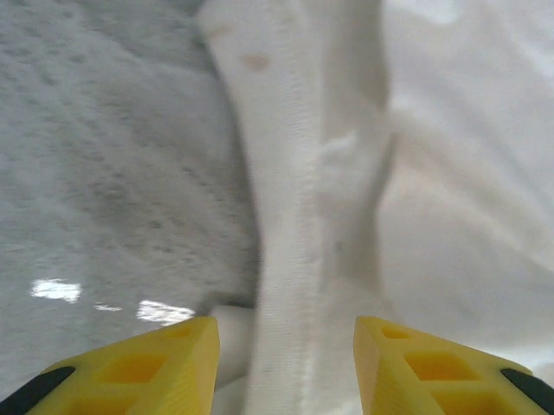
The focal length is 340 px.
The nearer to the camera, of the shirt at [286, 217] and the spot at pixel [46, 376], is the spot at pixel [46, 376].
The spot at pixel [11, 124] and the spot at pixel [278, 210] are 3.4 inches apart.
From where the picture was taken, the spot at pixel [63, 296] is about 4.5 inches away.
Along the camera's viewing axis, the spot at pixel [235, 381] is 5.6 inches out.
The vector from the shirt at [286, 217] to the spot at pixel [480, 80] has a length of 3.9 inches.
In terms of distance to the camera, between the spot at pixel [238, 377] and the spot at pixel [11, 124] the larger belongs to the spot at pixel [238, 377].
